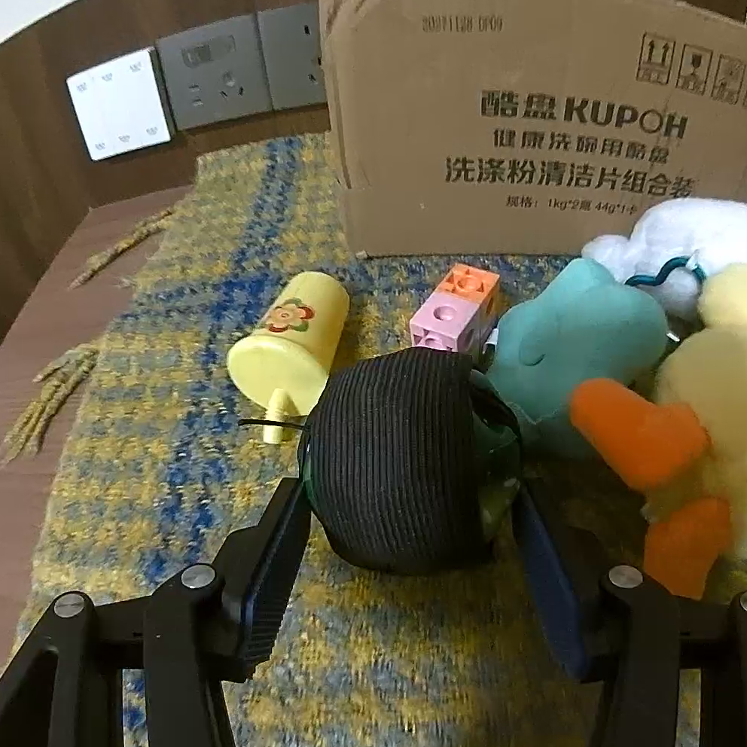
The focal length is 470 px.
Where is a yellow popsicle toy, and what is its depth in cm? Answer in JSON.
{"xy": [279, 364], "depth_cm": 16.5}
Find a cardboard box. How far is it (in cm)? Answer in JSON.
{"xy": [510, 113], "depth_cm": 17.9}
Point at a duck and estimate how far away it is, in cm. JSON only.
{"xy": [736, 439], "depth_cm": 9.7}
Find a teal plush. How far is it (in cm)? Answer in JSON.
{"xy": [589, 327], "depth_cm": 14.1}
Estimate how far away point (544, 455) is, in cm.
16.1
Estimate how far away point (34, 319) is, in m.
0.26
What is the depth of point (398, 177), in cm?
20.6
